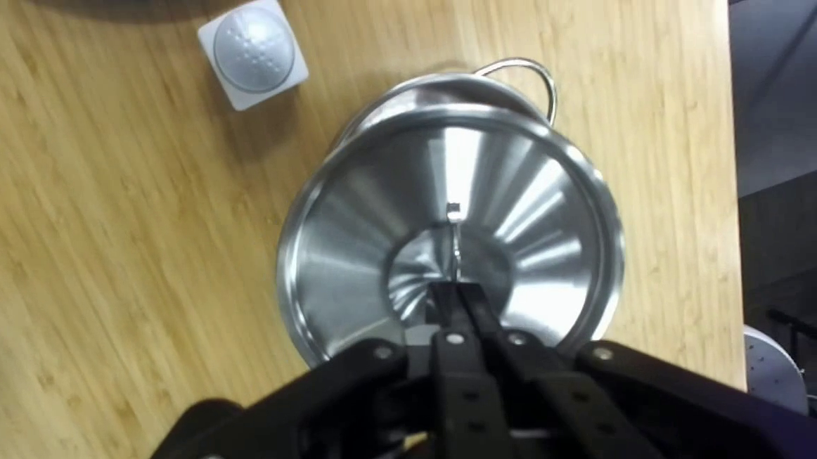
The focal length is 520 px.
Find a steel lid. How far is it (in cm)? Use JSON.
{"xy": [462, 153], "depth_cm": 16.7}
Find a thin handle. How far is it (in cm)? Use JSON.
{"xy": [512, 62], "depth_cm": 27.5}
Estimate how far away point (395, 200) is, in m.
0.17
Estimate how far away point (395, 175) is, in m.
0.17
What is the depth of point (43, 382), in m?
0.30
